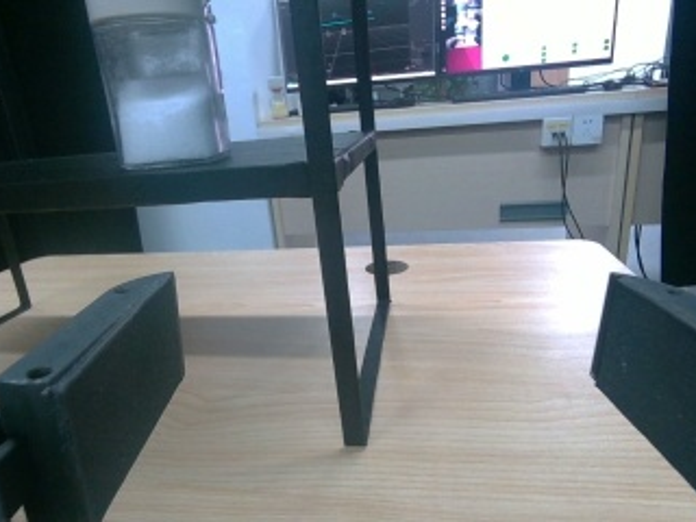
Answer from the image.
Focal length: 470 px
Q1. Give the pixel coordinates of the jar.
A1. (162, 92)

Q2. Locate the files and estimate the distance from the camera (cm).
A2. Can't see any files.

